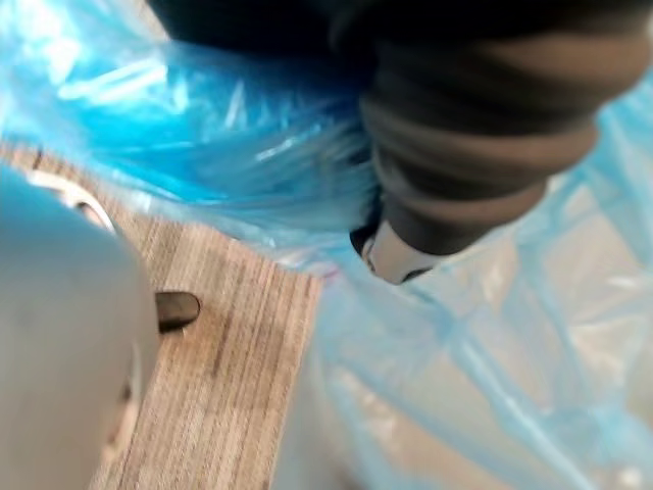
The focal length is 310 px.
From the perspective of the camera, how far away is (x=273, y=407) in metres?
0.57

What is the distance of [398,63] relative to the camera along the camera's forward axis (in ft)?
0.18

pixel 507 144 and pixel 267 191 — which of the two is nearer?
pixel 507 144

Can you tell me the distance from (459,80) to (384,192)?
33 mm

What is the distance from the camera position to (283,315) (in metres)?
0.60

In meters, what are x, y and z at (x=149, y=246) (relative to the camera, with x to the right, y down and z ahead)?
(-0.314, -0.013, 0.521)

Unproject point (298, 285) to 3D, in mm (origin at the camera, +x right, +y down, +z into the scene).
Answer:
(-74, 62, 617)

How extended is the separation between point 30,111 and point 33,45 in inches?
0.71

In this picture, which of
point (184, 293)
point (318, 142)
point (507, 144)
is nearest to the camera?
point (507, 144)

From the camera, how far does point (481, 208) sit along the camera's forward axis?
0.07m

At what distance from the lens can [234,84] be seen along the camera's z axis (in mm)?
72

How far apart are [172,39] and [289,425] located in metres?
0.62

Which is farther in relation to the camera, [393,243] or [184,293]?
[184,293]

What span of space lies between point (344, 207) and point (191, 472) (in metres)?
0.60

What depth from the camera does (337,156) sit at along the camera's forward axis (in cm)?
8.1

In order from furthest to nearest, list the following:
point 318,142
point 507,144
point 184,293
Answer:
point 184,293
point 318,142
point 507,144

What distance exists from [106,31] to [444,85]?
0.301ft

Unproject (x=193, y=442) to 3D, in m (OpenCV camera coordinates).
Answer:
(-0.235, 0.310, 0.510)

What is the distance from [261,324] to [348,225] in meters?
0.52

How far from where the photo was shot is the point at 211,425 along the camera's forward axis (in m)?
0.52

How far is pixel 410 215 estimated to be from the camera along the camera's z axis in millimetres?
76

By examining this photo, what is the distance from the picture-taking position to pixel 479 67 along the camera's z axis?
49mm
